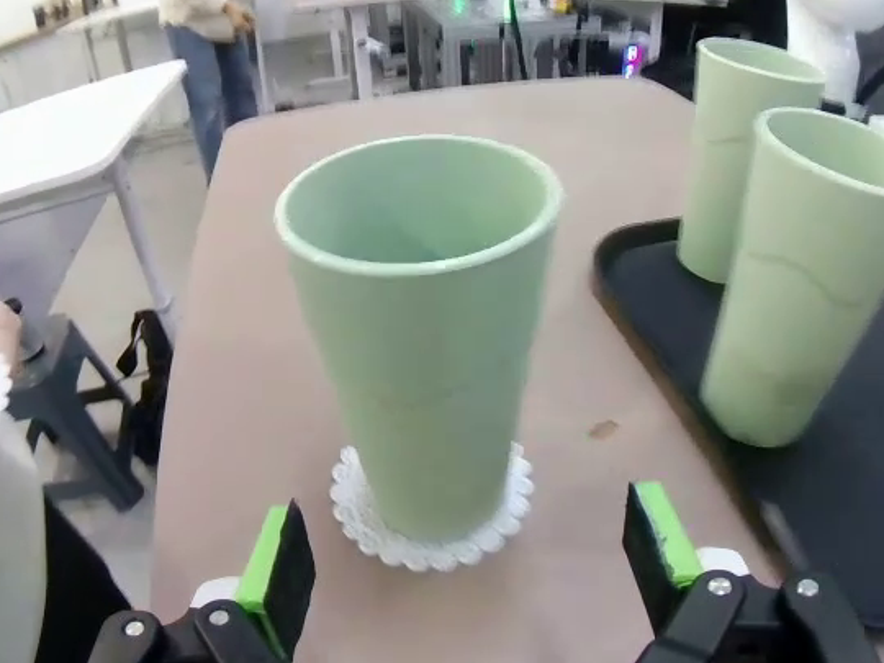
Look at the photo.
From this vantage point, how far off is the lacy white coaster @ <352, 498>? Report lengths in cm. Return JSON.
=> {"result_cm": 27.2}
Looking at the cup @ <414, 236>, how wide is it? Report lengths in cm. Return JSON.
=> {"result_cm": 7.2}
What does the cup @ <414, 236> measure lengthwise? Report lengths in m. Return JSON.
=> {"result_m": 0.135}
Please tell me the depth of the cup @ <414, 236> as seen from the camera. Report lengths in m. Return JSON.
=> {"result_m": 0.228}
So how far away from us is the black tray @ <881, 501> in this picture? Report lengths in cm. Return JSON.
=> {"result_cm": 24.8}
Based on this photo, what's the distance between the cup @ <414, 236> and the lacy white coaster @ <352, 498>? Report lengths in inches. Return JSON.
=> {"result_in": 5.2}
